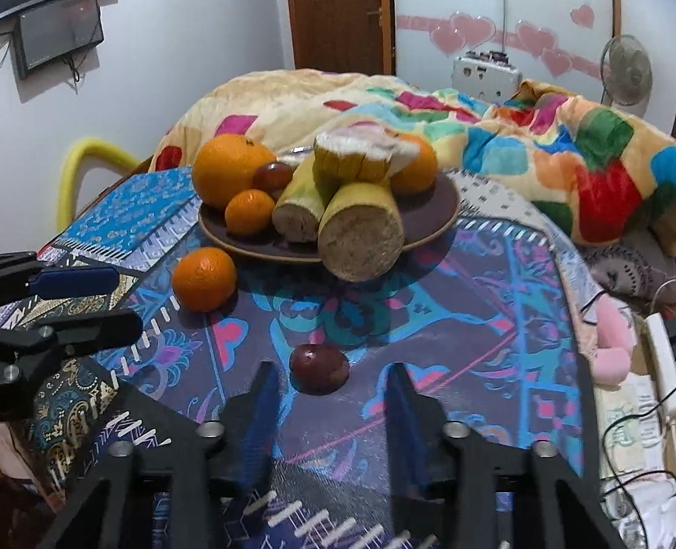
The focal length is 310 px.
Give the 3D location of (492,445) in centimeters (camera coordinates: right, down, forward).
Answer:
(4.3, 4.6, 6.7)

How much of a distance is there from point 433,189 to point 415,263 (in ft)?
0.26

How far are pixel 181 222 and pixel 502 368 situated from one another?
10.28 inches

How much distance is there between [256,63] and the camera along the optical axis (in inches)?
75.80

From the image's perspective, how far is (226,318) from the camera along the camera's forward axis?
6.10 inches

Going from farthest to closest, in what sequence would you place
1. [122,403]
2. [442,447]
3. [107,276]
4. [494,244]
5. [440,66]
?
[440,66] > [494,244] > [107,276] > [122,403] > [442,447]

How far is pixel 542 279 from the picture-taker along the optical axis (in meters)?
0.16

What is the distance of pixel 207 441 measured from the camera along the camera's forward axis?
2.58 inches

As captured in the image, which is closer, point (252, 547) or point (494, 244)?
point (252, 547)

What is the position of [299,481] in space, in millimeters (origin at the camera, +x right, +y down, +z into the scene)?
(-14, 75, 93)

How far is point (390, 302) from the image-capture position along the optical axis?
16.0 centimetres

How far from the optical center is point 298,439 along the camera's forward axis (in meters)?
0.11

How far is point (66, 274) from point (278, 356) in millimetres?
130

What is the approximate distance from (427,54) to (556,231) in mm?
1772

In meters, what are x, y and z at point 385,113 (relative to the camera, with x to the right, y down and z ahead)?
(0.087, -0.296, 0.505)

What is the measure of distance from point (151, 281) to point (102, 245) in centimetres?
11.7

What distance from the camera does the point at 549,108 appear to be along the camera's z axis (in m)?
0.56

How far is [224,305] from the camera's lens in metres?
0.16

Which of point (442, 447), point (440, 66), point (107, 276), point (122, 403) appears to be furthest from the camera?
point (440, 66)

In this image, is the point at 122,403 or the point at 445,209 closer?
the point at 122,403

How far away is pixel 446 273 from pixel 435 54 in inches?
78.00

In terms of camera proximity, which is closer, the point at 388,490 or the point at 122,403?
the point at 388,490

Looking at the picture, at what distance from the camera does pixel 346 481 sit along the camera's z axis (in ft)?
0.31
